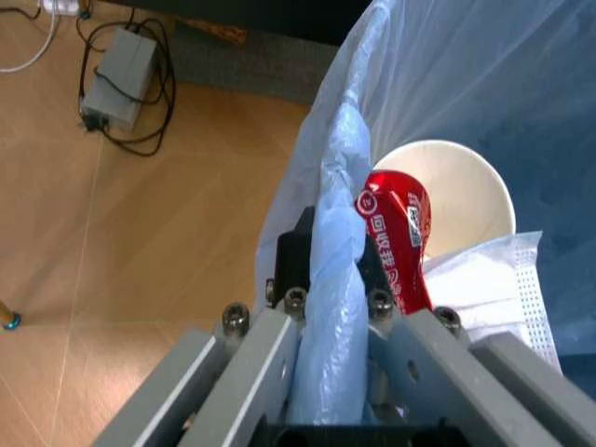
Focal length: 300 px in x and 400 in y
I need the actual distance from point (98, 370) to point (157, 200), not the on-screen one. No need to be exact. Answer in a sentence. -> It comes to 362 mm.
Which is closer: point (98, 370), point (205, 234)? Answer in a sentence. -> Point (98, 370) is in front.
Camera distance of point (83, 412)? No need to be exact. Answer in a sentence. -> Point (83, 412) sits about 695 mm away.
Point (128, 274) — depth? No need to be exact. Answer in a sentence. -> It's about 805 mm away.
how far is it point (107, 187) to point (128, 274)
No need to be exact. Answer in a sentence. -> The distance is about 207 mm.
